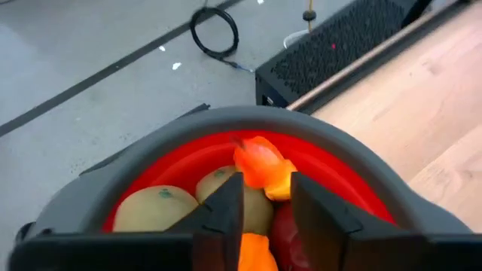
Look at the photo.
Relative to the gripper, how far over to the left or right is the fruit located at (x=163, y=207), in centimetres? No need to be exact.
left by 5 centimetres

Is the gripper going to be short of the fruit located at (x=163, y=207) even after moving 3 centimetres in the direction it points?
nope

